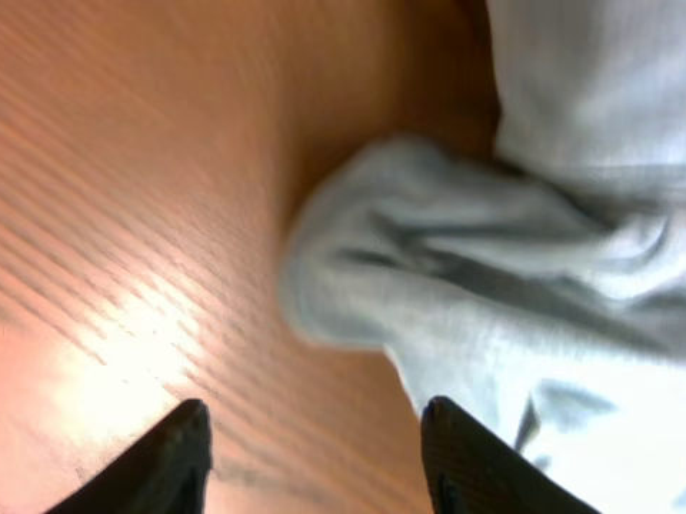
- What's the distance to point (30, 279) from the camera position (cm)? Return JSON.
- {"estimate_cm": 16.2}
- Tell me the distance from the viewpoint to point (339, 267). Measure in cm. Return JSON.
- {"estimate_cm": 16.9}
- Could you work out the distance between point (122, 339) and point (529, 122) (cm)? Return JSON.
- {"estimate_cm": 16.6}
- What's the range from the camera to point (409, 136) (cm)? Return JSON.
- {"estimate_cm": 17.4}
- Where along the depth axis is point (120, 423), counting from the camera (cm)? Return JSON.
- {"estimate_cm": 17.5}
